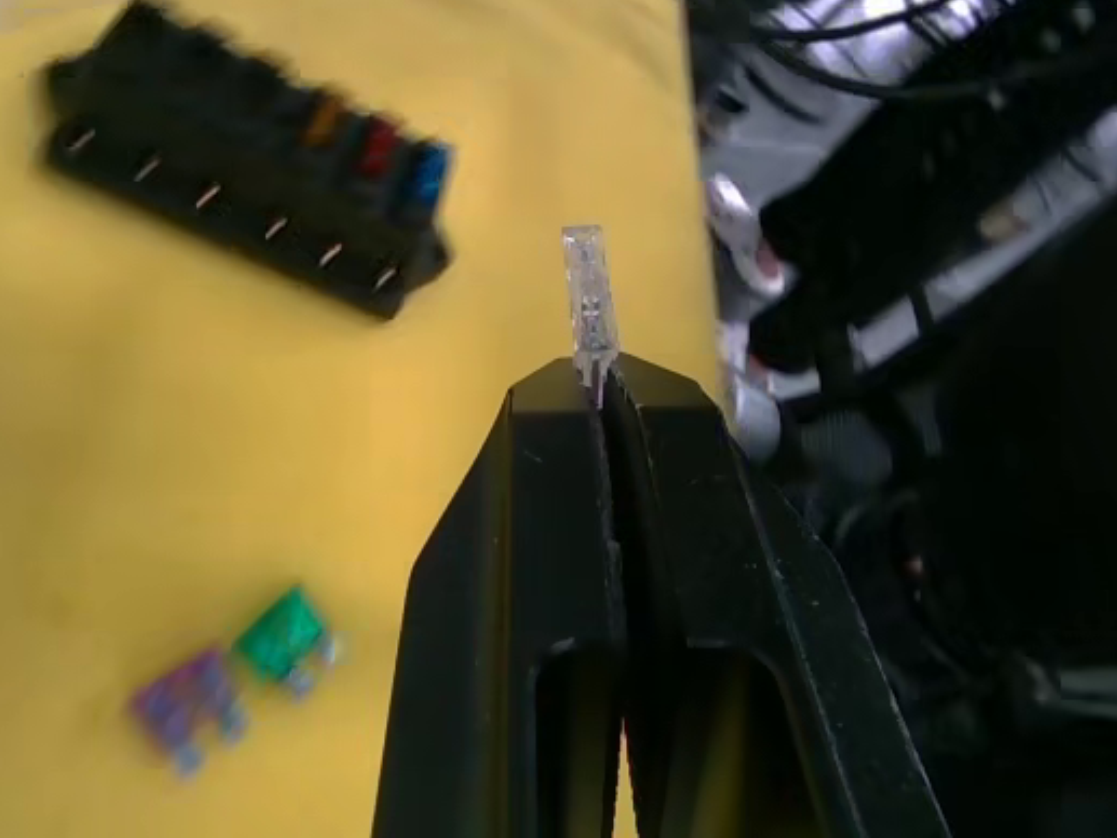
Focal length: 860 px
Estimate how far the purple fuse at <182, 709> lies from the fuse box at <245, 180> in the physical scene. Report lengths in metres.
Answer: 0.112 m
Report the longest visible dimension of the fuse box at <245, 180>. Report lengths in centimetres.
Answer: 10.5 cm
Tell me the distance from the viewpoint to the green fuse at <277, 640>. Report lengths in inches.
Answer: 6.3 in
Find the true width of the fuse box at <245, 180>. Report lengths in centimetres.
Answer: 4.4 cm
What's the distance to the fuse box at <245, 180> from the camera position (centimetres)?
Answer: 19.8 cm
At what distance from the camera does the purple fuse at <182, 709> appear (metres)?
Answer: 0.152 m
